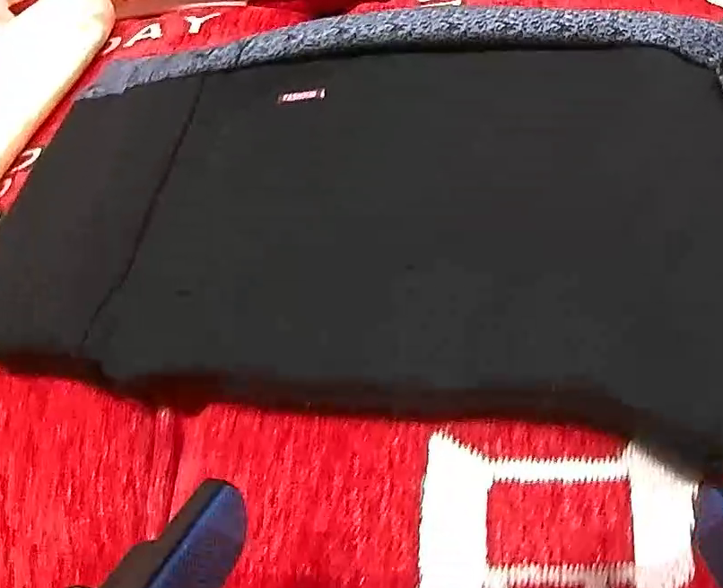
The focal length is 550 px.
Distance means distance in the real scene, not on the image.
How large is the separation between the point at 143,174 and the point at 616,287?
0.644ft

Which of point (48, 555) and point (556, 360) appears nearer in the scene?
point (556, 360)

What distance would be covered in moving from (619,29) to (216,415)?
226 millimetres

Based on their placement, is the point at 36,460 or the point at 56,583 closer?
the point at 56,583

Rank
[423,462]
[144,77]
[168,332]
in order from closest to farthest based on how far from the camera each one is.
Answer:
[423,462] < [168,332] < [144,77]

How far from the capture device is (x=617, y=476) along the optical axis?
13.4cm

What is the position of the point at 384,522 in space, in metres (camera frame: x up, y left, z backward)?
(-0.063, -0.005, -0.146)

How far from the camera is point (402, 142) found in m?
0.20

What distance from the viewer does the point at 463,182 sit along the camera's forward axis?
18.3 cm

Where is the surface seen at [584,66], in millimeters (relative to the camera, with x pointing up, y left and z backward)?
(98, -90, -206)

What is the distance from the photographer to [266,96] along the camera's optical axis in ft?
0.79

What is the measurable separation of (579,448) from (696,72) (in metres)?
0.17

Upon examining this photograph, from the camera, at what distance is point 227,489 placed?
0.11 m

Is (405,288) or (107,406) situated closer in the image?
(405,288)

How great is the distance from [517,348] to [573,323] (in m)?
0.02

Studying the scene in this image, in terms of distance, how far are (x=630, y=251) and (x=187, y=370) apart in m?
0.14

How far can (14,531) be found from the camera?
0.550 ft

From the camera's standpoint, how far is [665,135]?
0.18 m

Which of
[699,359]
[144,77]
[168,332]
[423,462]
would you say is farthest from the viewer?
[144,77]

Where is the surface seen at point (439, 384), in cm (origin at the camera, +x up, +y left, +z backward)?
(-2.4, -2.1, -14.5)

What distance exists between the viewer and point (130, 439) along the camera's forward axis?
0.19m

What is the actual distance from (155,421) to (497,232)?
0.456 feet

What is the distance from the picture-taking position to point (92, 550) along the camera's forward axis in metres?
0.17
